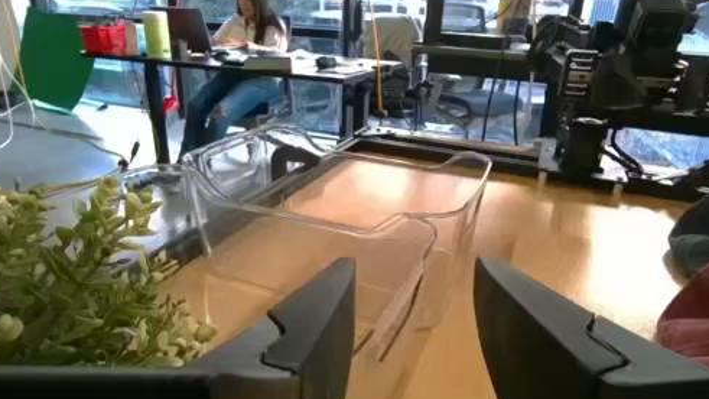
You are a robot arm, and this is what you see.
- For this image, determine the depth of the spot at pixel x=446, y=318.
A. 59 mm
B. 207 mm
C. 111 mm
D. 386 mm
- D.
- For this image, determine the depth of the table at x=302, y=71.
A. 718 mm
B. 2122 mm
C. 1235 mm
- B.
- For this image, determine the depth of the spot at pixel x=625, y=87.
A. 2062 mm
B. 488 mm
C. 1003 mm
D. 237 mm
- B.
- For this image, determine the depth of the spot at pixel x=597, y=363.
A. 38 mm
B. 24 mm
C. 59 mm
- C.
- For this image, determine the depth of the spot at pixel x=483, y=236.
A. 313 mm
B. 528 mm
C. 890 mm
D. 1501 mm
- B.
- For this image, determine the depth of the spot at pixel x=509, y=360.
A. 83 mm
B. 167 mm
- A.
